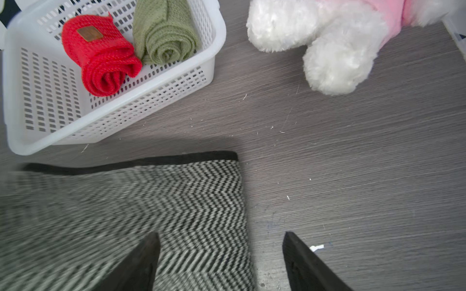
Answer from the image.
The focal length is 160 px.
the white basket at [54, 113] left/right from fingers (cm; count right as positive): -31
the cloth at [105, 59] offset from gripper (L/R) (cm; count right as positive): -21
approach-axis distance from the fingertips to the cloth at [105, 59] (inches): 10
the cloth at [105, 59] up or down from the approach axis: up
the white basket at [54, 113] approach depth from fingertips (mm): 218
